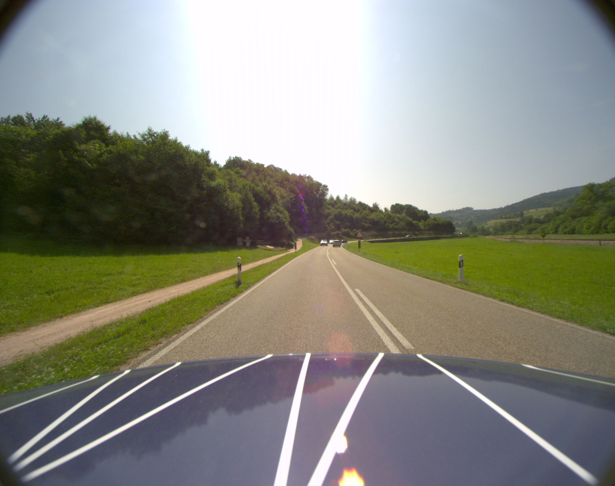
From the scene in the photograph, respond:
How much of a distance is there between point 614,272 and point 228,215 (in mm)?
35997

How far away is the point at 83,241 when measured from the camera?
2186 centimetres

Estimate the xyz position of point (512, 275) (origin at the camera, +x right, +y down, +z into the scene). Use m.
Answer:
(10.81, 1.61, 11.44)

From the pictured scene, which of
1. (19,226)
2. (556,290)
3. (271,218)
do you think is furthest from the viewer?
(271,218)

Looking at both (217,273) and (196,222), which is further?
(196,222)

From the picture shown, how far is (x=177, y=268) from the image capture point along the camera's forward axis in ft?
41.8

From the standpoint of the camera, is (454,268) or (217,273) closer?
(217,273)

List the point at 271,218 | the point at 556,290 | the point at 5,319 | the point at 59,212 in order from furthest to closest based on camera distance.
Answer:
the point at 271,218, the point at 59,212, the point at 556,290, the point at 5,319

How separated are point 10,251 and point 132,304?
19286mm

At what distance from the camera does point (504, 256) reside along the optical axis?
2045 cm

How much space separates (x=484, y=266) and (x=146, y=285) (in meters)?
19.6

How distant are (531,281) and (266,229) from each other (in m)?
41.2

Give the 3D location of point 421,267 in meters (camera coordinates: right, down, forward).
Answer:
(8.01, 1.56, 15.34)

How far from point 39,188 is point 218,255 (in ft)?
80.7

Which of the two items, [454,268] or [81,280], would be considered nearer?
[81,280]

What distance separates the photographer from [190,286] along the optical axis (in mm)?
9308

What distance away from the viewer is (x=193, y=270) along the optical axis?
12657mm

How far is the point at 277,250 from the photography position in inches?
1531

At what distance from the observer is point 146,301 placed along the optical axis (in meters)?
6.89

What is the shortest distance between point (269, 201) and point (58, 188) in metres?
33.3

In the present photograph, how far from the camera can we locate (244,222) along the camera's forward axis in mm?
38205

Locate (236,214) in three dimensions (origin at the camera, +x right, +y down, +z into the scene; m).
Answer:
(-11.79, -5.03, 35.27)

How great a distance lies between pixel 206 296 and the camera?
6.37 m
